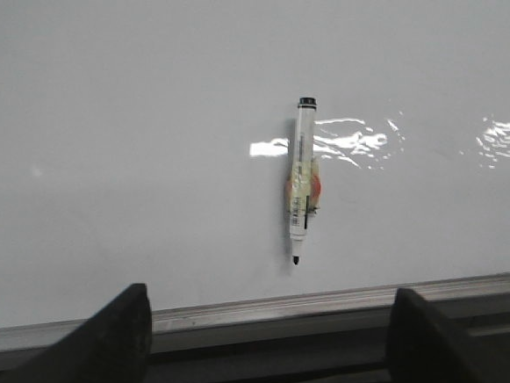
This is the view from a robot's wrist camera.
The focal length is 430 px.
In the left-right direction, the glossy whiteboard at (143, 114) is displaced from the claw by 10.0 centimeters to the left.
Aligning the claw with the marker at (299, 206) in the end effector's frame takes 2.6 centimeters to the right and 5.9 centimeters down.
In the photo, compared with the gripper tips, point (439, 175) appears higher.
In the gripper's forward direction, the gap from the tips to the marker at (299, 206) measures 22.2 centimeters.
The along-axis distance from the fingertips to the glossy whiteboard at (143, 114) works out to 25.7 centimeters.
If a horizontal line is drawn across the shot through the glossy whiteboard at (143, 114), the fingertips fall below it.
